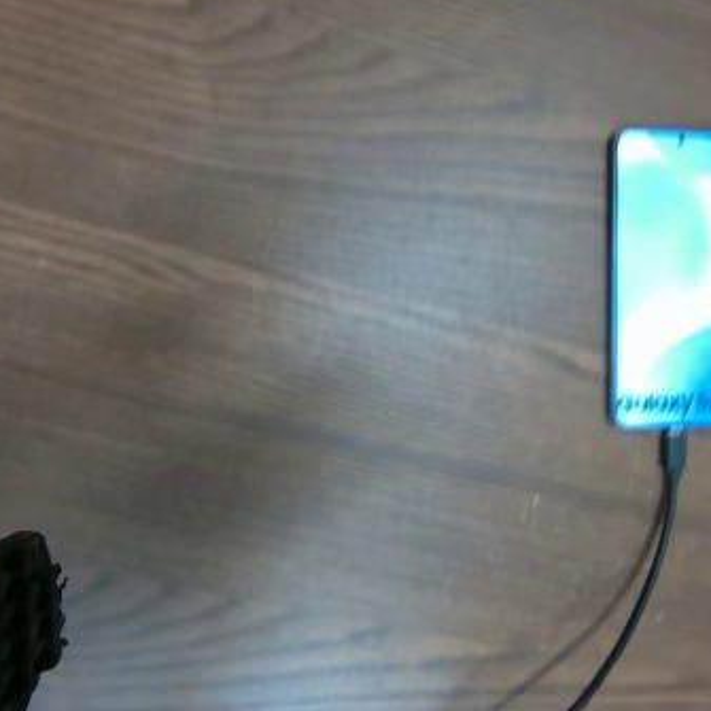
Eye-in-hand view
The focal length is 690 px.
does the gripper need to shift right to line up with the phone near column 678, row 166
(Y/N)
Y
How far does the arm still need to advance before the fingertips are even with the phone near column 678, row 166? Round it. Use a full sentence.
For the fingertips to be even with the phone near column 678, row 166, the arm must advance 12 in.
